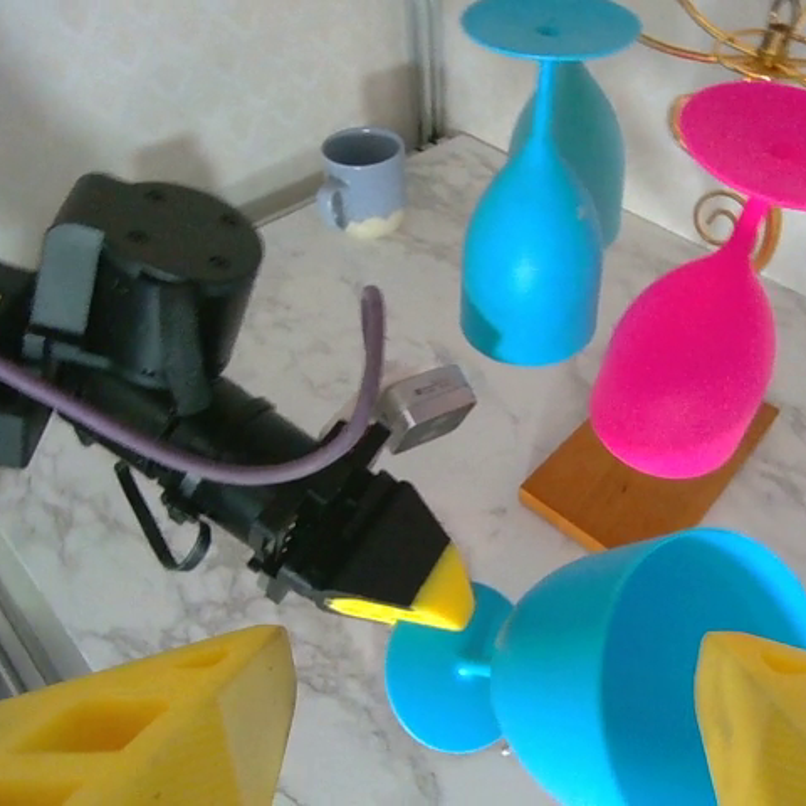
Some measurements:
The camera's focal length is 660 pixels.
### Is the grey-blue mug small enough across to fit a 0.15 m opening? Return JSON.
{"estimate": true}

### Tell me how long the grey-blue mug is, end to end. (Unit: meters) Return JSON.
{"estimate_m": 0.120}

